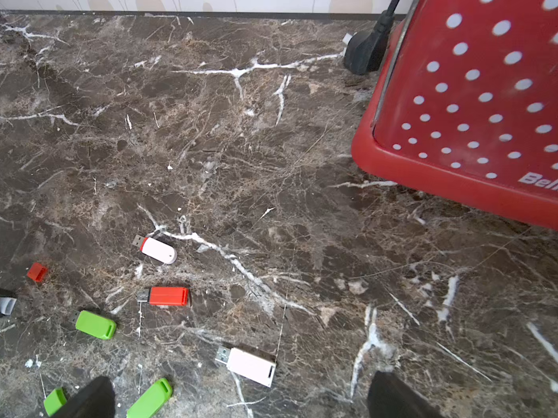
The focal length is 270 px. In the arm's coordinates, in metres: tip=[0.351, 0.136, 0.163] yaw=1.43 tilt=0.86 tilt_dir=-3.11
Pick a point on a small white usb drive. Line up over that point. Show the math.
Small white usb drive: at (248, 365)
Where the gripper would land: (279, 365)
Offset right in the picture: about -0.026 m
Offset up in the picture: about -0.001 m
Picture right, in the arm's axes = (cos(yaw), sin(yaw)) = (cos(1.43), sin(1.43)) = (0.140, 0.990)
Picture up, in the arm's axes = (-sin(yaw), cos(yaw)) = (-0.990, 0.140)
Move = offset right * picture right + offset up * picture up = -0.026 * (0.140, 0.990) + (-0.001) * (-0.990, 0.140) = (-0.003, -0.026) m
Target = tip + move = (0.351, 0.136) + (-0.003, -0.026) = (0.348, 0.110) m
Length of the move = sqrt((-0.003)^2 + (-0.026)^2) = 0.026 m
Lined up to begin with (within 0.02 m)? 0.026 >= 0.02, so no
